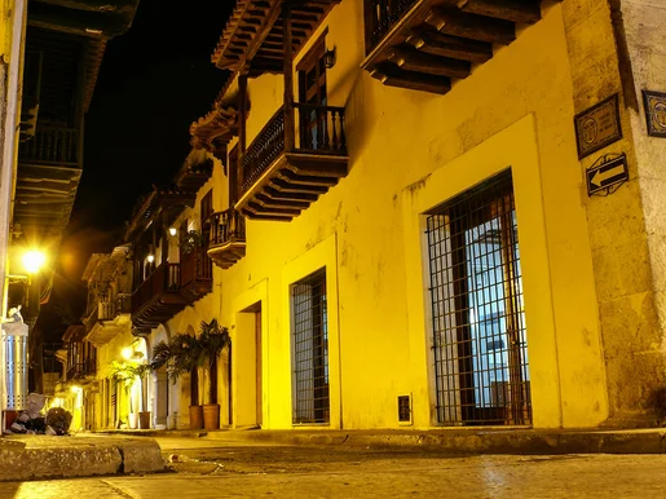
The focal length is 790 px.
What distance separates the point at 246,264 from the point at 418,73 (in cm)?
850

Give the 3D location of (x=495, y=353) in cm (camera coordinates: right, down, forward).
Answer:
(165, 105, 796)

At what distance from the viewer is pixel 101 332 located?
3172cm

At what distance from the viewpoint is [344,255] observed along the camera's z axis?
11151 millimetres

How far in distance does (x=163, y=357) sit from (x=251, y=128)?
19.0 feet

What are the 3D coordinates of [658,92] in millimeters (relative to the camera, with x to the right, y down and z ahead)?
(2486, -1199, 6034)

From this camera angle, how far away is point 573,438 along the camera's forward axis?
5.23 metres

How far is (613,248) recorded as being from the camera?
599 centimetres

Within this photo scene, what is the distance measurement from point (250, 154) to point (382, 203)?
383 centimetres

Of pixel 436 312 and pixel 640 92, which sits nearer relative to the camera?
pixel 640 92

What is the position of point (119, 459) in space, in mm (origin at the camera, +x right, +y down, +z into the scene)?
(-1023, 1008, 3757)

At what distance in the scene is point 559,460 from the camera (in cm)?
401

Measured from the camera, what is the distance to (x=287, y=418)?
43.3ft

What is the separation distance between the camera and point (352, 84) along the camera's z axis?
11.2 meters

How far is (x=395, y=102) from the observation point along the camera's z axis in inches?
383

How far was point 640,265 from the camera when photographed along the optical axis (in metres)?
5.73

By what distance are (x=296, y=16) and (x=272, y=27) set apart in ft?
1.49

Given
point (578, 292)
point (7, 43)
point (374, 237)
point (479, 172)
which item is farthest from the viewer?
point (374, 237)

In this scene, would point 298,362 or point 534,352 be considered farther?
point 298,362

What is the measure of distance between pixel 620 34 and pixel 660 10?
50cm

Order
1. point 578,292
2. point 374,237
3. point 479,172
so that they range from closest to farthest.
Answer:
point 578,292
point 479,172
point 374,237

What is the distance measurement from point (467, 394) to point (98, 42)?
747cm

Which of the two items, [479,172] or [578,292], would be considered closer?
[578,292]
